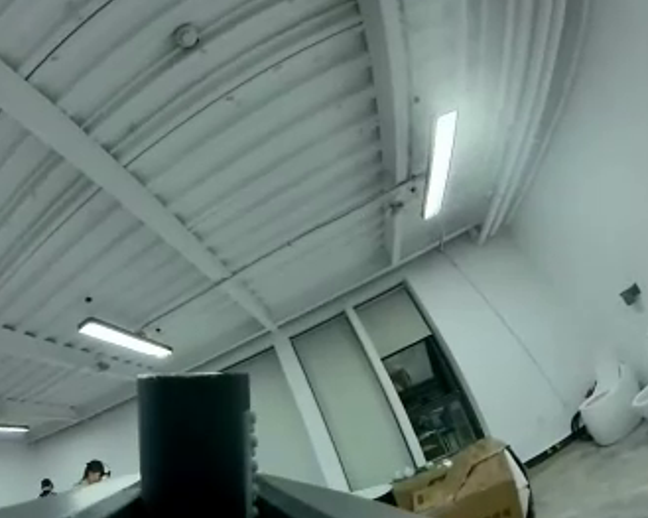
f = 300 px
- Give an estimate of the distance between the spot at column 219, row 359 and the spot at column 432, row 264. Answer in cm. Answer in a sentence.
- Between the spot at column 219, row 359 and the spot at column 432, row 264, the distance is 308.3 centimeters.
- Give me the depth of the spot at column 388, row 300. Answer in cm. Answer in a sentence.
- In camera coordinates, the spot at column 388, row 300 has a depth of 399.2 centimeters.
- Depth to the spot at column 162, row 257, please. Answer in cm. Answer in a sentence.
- Relative to the camera, the spot at column 162, row 257 sits at a depth of 216.3 centimeters.
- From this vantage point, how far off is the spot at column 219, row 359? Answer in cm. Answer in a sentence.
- Relative to the camera, the spot at column 219, row 359 sits at a depth of 382.1 centimeters.
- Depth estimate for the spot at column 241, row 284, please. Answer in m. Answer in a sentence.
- Relative to the camera, the spot at column 241, row 284 sits at a depth of 2.913 meters.
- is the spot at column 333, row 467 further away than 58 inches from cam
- yes
